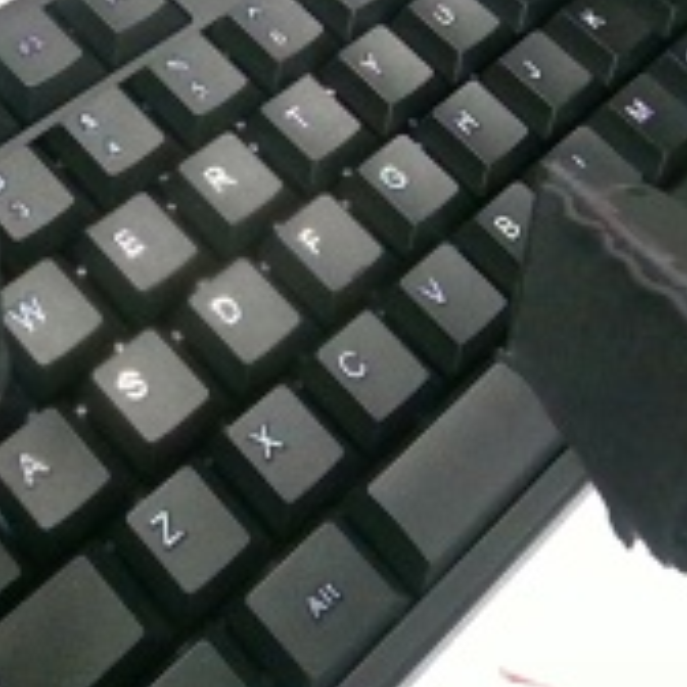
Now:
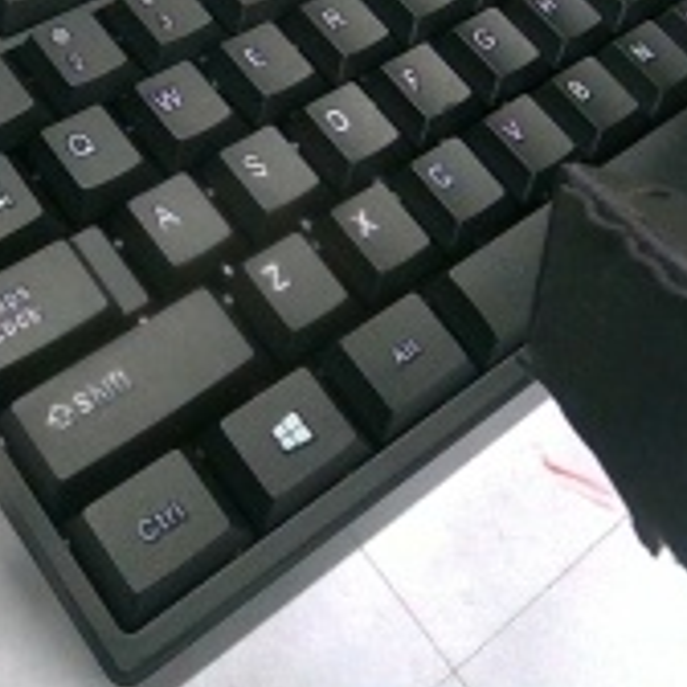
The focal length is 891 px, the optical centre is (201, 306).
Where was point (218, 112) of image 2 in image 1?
[87, 321]
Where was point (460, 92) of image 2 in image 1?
[368, 252]
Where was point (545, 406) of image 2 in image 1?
[497, 602]
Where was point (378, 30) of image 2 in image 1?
[269, 186]
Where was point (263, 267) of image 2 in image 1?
[150, 517]
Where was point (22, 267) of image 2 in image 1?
out of view
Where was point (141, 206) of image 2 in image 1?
[2, 459]
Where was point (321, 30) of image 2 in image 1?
[202, 196]
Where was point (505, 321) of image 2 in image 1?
[436, 539]
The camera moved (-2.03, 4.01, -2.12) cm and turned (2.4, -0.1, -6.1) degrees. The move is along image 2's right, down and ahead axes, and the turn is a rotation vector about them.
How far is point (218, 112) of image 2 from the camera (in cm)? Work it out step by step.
In image 1: (87, 321)
Lens distortion: small
With the camera's turn undone = (87, 321) rotated by (-2.4, 0.1, 6.1) degrees = (85, 346)
Shift in y = 346 − 112 = 234 px
Pixels from centre = 346 − 306 = 40 px
Depth = (focal length × move down − pixels from centre × move ahead) / shift = (891 × 4.01 − 40 × (-2.12)) / 234 = (3572.91 − (-84.8)) / 234 = 3657.71 / 234 = 15.6 cm
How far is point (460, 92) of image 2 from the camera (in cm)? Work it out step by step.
In image 1: (368, 252)
Lens distortion: small
With the camera's turn undone = (368, 252) rotated by (-2.4, 0.1, 6.1) degrees = (372, 307)
Shift in y = 307 − 92 = 215 px
Pixels from centre = 307 − 306 = 1 px
Depth = (focal length × move down − pixels from centre × move ahead) / shift = (891 × 4.01 − 1 × (-2.12)) / 215 = (3572.91 − (-2.12)) / 215 = 3575.03 / 215 = 16.6 cm
